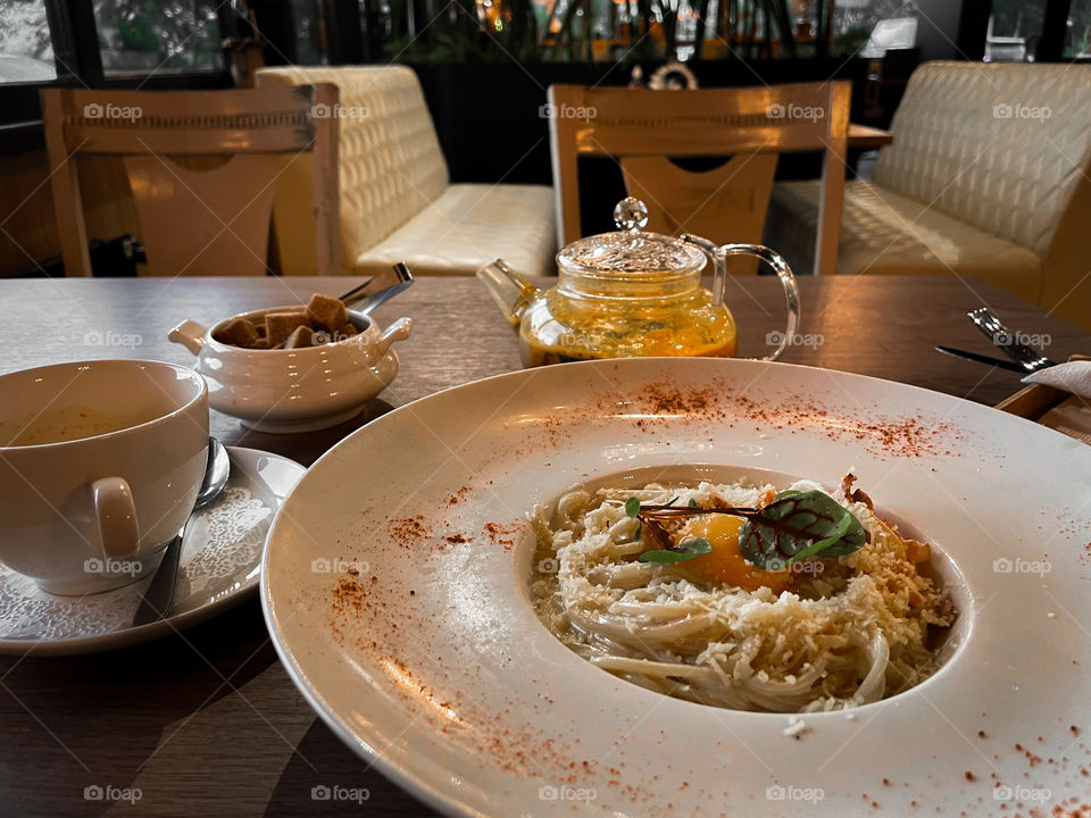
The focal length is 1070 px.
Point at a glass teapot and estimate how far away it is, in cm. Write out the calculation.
Location: (632, 298)
Opposite edges: (498, 302), (796, 289)
Apparent size = sqrt((796 - 498)^2 + (302 - 289)^2) = 298 px
Actual size: about 20.3 cm
Distance from the camera = focal length * actual size / apparent size = 1070 * 20.3 / 298 = 72.9 cm
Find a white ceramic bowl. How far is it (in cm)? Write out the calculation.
Location: (293, 375)
Opposite edges: (200, 373), (396, 373)
Apparent size = 396 - 200 = 196 px
Actual size: about 12.8 cm
Distance from the camera = focal length * actual size / apparent size = 1070 * 12.8 / 196 = 69.9 cm
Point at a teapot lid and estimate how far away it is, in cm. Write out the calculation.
Location: (631, 248)
Opposite edges: (557, 253), (704, 253)
Apparent size = 704 - 557 = 147 px
Actual size: about 10.0 cm
Distance from the camera = focal length * actual size / apparent size = 1070 * 10.0 / 147 = 72.8 cm
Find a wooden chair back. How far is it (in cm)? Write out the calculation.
Location: (702, 136)
Opposite edges: (550, 143), (843, 157)
Apparent size = sqrt((843 - 550)^2 + (157 - 143)^2) = 293 px
Actual size: about 37.5 cm
Distance from the camera = focal length * actual size / apparent size = 1070 * 37.5 / 293 = 136.9 cm
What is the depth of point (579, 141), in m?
1.36
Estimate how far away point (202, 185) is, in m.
1.36
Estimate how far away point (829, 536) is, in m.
0.51
